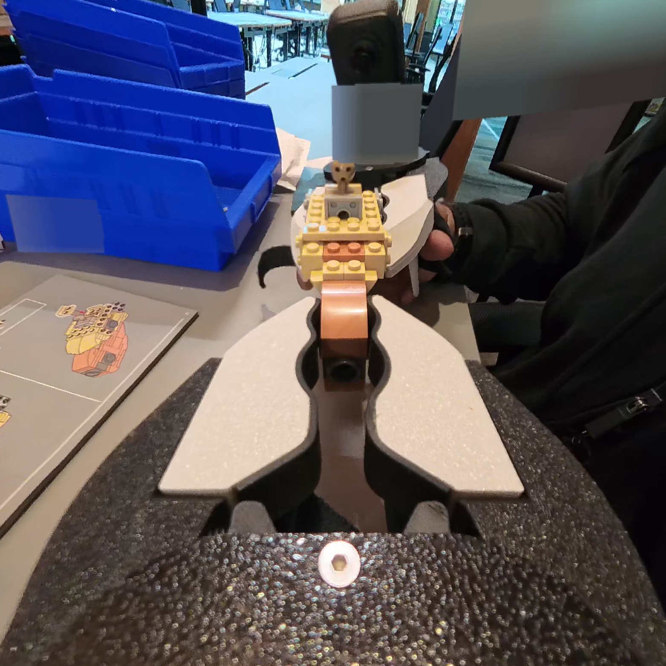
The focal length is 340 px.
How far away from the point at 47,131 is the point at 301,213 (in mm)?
436

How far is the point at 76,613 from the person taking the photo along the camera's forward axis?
4.9cm

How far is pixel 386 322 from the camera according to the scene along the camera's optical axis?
0.109 m

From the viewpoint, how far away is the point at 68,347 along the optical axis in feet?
0.790

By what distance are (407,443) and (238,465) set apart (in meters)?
0.034

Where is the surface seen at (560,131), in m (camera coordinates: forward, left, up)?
(0.675, -0.461, 0.407)

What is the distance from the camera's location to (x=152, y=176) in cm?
25.7

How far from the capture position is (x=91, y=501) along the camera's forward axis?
0.062 meters

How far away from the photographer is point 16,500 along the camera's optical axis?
0.169 m

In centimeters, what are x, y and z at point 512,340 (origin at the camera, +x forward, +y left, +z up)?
(44.3, -23.6, -1.0)

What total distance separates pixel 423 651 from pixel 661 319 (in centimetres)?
22.2

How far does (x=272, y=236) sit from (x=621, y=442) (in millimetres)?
345

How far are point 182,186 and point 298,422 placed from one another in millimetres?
249

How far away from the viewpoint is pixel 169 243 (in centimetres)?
30.3

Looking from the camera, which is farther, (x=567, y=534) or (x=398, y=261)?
(x=398, y=261)

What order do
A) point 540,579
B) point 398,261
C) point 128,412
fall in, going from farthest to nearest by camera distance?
point 128,412, point 398,261, point 540,579

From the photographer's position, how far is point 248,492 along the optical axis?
0.064 m

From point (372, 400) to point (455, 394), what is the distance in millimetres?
20

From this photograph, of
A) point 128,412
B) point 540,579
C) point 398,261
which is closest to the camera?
point 540,579

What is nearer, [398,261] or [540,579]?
[540,579]

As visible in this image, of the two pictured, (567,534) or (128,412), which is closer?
(567,534)

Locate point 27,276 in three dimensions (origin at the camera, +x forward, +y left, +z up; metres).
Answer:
(0.294, 0.252, 0.047)

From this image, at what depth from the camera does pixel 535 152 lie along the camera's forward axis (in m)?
0.721
